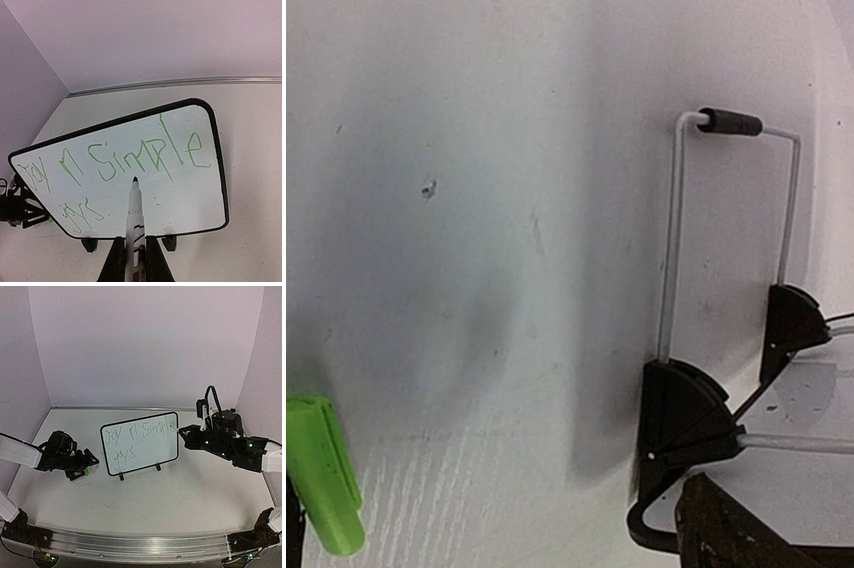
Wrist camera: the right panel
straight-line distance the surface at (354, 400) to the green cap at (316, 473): 2.1 centimetres
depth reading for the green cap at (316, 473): 8.5 centimetres
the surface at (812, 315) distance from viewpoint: 28.7 centimetres
